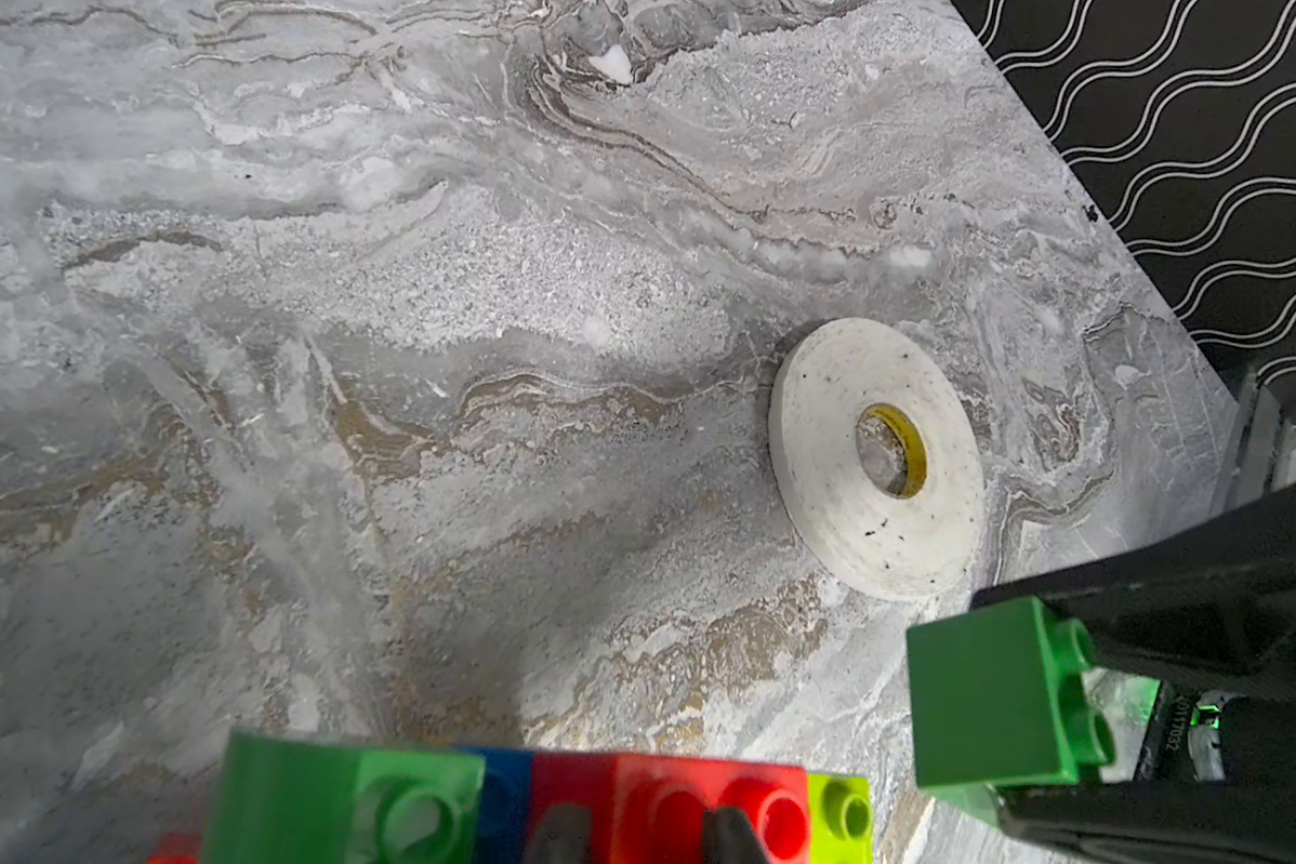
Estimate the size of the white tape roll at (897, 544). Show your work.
Actual span ≈ 11.9 cm
Opposite edges: (833, 321), (918, 598)
Span in the image = √((918 − 833)² + (598 − 321)²) = 290 px
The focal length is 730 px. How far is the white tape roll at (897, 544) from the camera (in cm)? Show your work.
Distance = focal length × actual span ÷ span in the image = 730 × 11.9 ÷ 290 = 30.0 cm
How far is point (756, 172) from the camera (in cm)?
35.0
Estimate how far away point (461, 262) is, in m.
0.261
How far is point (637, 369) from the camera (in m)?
0.284
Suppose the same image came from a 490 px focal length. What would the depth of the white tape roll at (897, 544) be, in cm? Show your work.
Distance = focal length × actual span ÷ span in the image = 490 × 11.9 ÷ 290 = 20.1 cm
